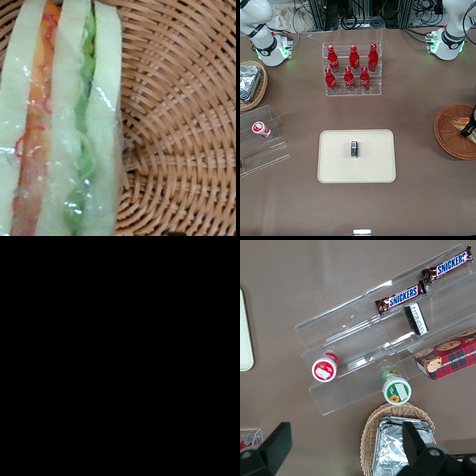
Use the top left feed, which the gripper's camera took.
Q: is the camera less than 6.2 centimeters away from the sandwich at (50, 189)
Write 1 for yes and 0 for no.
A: 0
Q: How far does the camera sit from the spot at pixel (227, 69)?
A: Around 0.212 meters.
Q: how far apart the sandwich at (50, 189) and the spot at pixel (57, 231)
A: 0.014 meters or so.
